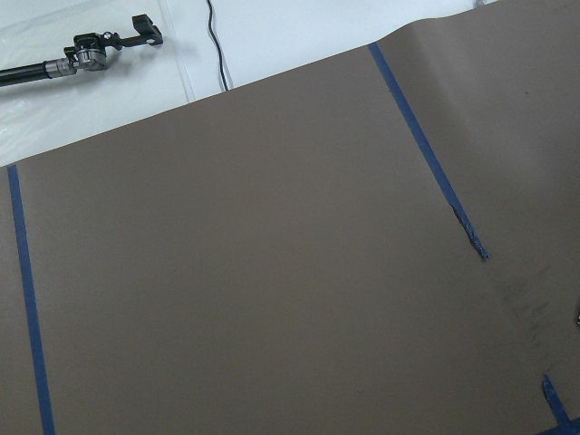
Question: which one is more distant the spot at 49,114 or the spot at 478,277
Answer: spot at 49,114

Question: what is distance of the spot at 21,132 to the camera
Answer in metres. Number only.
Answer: 0.551

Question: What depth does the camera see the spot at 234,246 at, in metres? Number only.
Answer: 0.396

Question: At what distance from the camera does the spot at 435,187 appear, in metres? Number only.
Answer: 0.401

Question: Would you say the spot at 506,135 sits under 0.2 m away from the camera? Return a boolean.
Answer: False

